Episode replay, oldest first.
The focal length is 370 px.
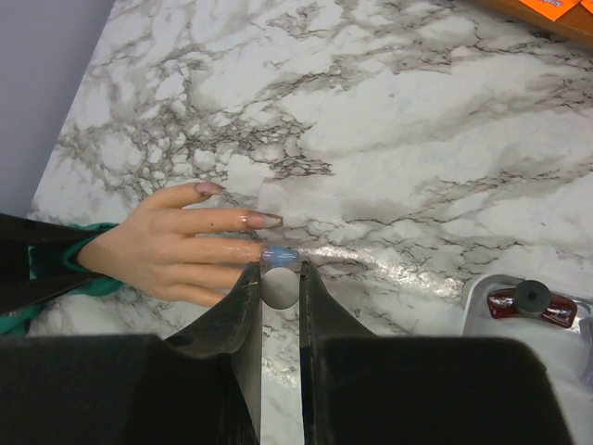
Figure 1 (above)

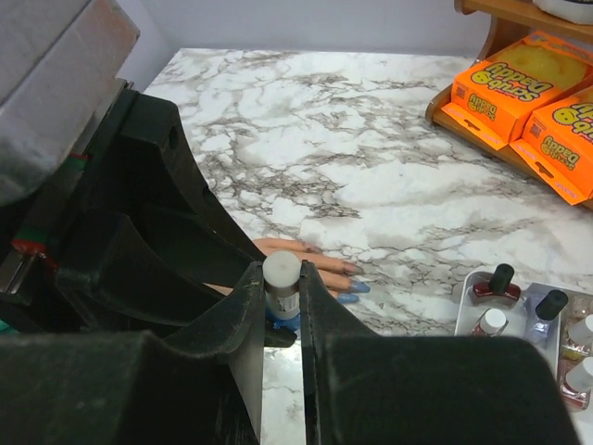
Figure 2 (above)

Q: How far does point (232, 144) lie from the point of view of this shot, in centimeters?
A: Point (232, 144) sits about 60 cm away.
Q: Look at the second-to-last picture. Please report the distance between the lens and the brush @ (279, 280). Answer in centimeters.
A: Roughly 14 cm from the viewpoint.
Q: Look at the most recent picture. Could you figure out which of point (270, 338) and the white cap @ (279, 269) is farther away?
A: Point (270, 338), I'd say.
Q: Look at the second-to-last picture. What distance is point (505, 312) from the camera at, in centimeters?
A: Looks like 20 cm.
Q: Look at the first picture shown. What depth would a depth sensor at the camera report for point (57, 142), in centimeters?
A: Point (57, 142) sits about 61 cm away.
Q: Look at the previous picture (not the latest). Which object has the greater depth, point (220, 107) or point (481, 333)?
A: It would be point (220, 107).
